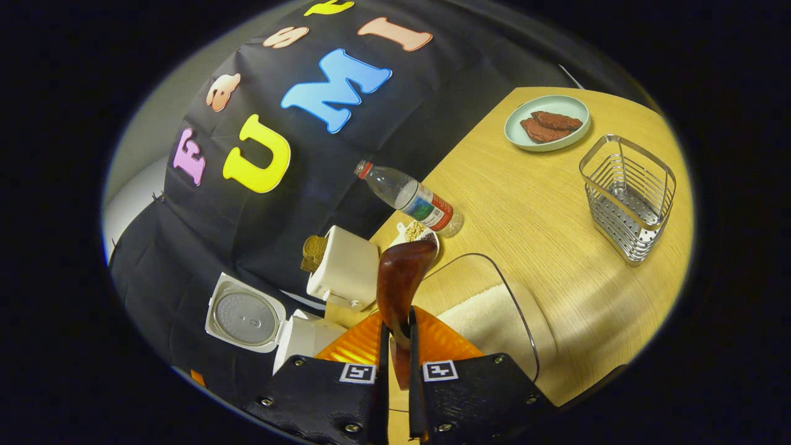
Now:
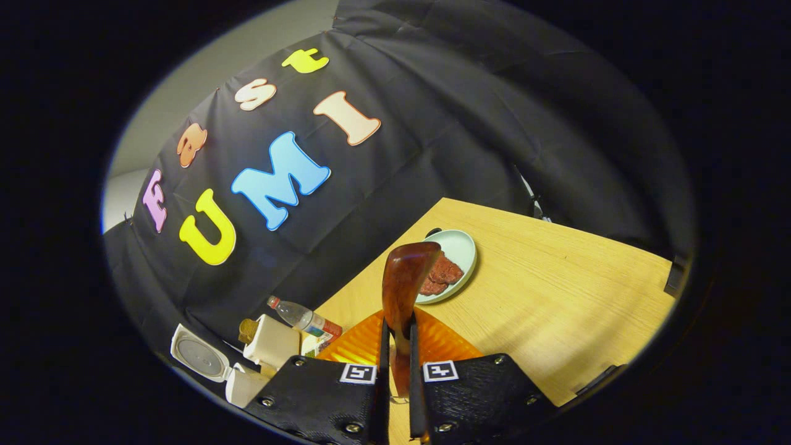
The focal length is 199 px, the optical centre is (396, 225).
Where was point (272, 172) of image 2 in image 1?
[327, 80]
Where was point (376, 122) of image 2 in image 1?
[427, 35]
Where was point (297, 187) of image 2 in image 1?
[358, 88]
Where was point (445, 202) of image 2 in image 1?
[520, 89]
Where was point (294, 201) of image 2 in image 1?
[356, 101]
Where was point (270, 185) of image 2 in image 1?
[327, 91]
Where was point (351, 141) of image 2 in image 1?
[406, 48]
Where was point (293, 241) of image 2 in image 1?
[359, 140]
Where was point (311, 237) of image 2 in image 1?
[380, 134]
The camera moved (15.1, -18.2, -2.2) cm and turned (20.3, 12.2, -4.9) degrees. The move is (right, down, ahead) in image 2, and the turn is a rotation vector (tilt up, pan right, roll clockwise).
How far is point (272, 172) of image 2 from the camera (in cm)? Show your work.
Same point in image 1: (327, 80)
Lens distortion: too large to triangulate
Depth ≈ 63.3 cm
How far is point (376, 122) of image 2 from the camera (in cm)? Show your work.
Same point in image 1: (427, 35)
Lens distortion: too large to triangulate
Depth ≈ 67.7 cm
